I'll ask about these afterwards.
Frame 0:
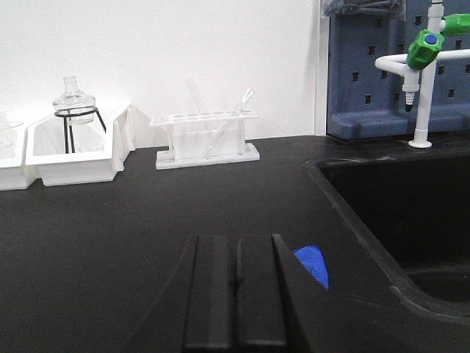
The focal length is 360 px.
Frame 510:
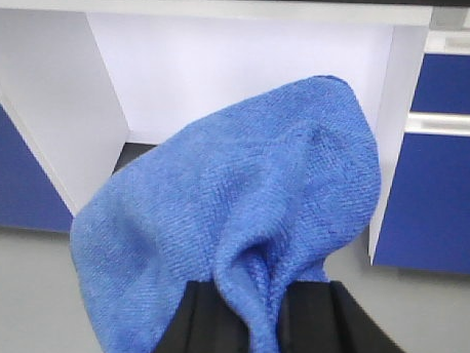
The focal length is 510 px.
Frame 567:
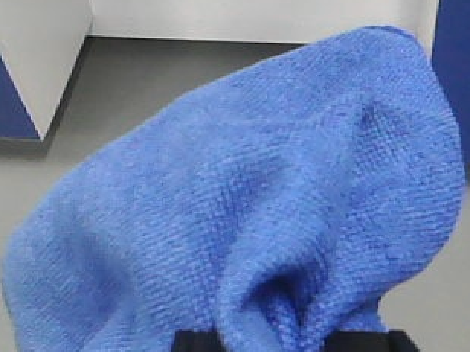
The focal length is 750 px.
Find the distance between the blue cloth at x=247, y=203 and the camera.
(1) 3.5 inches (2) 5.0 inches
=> 2
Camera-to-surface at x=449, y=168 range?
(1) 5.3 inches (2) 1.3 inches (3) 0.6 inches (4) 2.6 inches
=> 1
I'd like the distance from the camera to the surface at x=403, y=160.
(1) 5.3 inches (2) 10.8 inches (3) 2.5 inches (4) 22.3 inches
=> 1
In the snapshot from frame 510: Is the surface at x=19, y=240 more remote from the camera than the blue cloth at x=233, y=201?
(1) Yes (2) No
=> 1
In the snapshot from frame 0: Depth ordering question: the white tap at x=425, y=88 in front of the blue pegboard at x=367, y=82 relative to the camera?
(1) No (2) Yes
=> 2
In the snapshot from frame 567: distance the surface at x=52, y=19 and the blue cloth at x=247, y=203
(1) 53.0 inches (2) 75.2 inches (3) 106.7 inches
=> 1
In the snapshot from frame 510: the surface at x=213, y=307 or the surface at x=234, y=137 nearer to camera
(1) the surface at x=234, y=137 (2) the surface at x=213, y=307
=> 2
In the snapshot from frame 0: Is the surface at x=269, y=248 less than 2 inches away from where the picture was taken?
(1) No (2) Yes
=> 1
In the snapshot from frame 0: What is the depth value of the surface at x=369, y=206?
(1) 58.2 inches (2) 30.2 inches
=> 2
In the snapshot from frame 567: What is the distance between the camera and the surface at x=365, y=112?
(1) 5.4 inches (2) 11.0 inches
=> 1
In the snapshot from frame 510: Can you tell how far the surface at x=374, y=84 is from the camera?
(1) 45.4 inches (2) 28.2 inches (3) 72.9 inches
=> 1
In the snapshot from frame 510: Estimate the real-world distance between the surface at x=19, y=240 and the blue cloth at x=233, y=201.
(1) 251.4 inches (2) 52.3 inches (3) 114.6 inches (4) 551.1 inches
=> 2
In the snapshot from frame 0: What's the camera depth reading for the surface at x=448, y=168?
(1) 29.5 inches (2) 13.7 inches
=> 1
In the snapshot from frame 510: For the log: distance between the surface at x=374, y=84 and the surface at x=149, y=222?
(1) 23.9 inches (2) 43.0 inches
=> 2
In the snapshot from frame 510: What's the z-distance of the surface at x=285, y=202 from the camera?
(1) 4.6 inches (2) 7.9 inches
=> 1
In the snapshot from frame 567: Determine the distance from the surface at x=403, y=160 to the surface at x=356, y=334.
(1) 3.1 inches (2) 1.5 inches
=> 2
